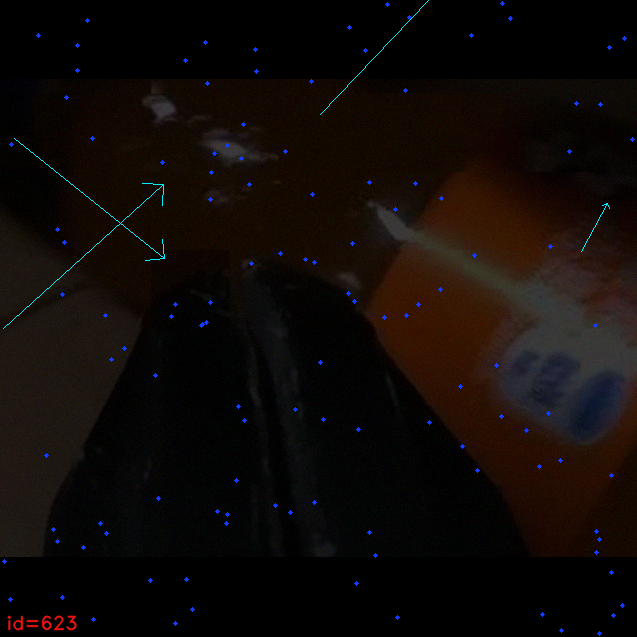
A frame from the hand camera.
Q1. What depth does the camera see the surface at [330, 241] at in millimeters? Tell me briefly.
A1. Roughly 118mm.

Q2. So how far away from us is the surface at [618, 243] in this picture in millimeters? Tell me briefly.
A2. Around 120mm.

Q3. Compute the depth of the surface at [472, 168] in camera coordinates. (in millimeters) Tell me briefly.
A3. Looks like 125mm.

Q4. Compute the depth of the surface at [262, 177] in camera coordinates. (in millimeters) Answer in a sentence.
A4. I'd estimate 121mm.

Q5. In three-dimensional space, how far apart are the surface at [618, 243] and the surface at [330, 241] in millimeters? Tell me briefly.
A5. About 33mm apart.

